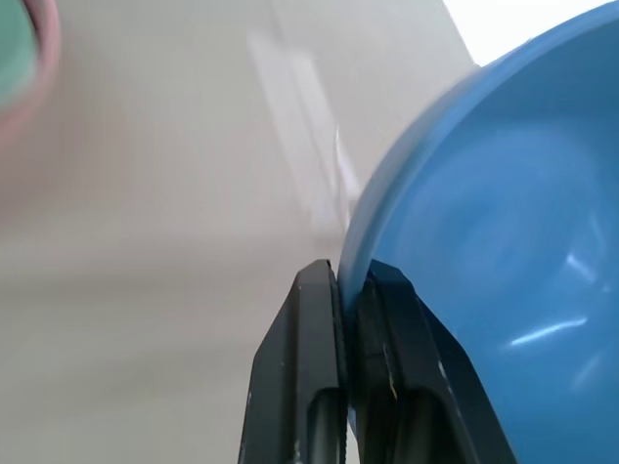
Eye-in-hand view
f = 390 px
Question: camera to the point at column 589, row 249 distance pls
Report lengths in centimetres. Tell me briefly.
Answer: The depth of the point at column 589, row 249 is 13.3 centimetres.

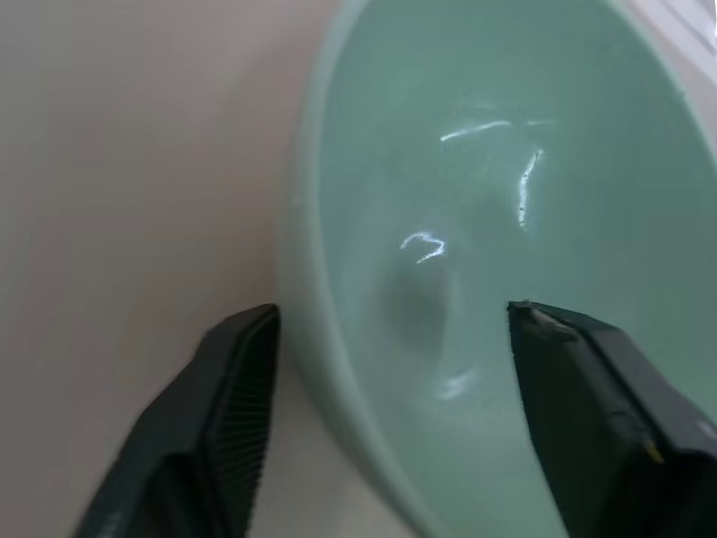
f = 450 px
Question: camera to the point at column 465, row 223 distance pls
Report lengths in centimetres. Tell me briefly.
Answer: The depth of the point at column 465, row 223 is 13.5 centimetres.

